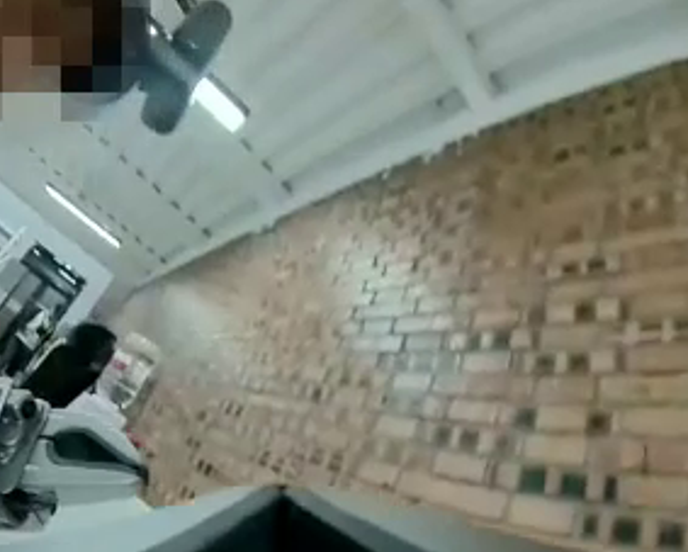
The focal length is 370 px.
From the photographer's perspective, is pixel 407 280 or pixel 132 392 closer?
pixel 407 280

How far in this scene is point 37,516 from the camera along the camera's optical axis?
222 mm

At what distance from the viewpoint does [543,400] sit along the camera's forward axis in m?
0.678

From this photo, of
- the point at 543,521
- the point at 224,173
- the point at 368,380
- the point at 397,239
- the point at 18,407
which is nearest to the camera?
the point at 18,407

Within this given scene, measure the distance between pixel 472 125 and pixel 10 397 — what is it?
69.16 inches

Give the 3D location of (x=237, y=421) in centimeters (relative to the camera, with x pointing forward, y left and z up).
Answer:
(122.6, 37.8, -53.1)

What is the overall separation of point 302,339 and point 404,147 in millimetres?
1133

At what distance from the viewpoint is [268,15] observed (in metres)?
1.771

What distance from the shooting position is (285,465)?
948 millimetres

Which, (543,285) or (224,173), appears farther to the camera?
(224,173)

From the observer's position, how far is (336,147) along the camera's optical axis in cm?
236.2

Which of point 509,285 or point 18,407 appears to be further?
point 509,285

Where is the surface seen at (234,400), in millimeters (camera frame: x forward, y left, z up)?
(1328, 416, -484)

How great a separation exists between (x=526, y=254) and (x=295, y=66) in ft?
5.650

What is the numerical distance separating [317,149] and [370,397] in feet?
6.250

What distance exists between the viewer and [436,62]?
1731mm

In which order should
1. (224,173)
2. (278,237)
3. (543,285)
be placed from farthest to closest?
1. (224,173)
2. (278,237)
3. (543,285)

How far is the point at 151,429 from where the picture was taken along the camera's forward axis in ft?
5.240

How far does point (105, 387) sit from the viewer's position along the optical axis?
1.738m

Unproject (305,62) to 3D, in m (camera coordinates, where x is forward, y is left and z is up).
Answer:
(1.946, 0.186, 1.221)

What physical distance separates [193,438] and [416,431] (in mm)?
985

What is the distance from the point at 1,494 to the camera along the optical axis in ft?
0.610

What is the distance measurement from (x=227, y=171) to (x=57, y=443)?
2917mm
